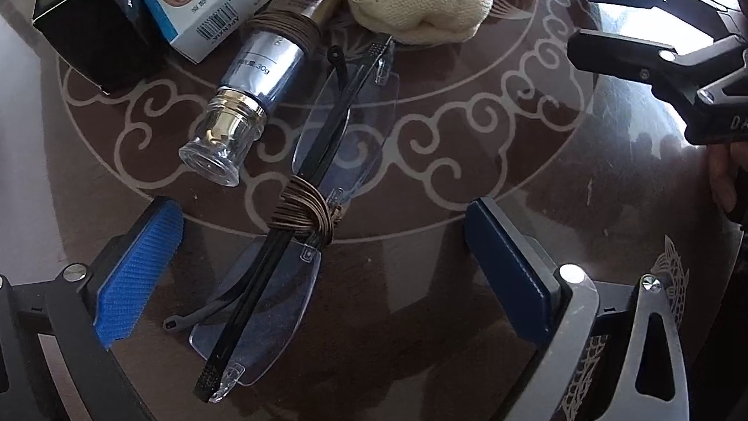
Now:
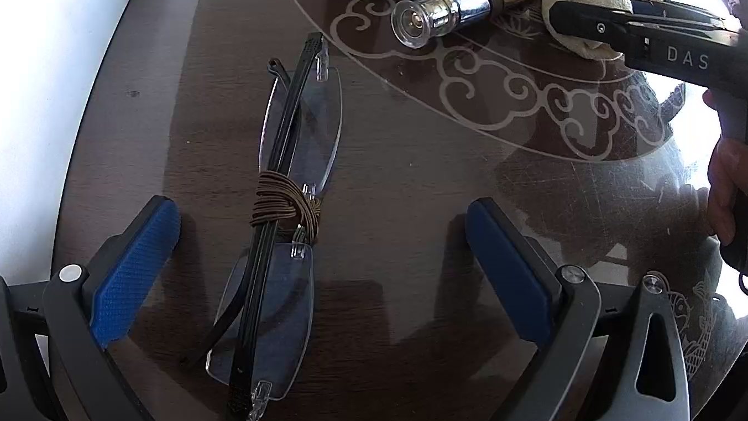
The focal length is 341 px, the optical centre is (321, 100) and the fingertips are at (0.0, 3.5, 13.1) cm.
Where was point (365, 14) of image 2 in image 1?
[145, 120]
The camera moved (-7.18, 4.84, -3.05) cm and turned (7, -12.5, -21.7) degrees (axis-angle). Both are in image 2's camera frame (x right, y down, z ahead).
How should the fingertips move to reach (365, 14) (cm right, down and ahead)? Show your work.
In image 1: (145, 120)
Lens distortion: too large to triangulate
Depth by eye ≈ 17.8 cm
Right of the camera ≈ 2.4 cm
Down from the camera ≈ -4.6 cm
Offset = (right, down, depth) - fingertips = (2.4, -4.6, 17.8) - (0.0, 3.5, 13.1) = (2.4, -8.1, 4.7) cm
Between the fingers? no
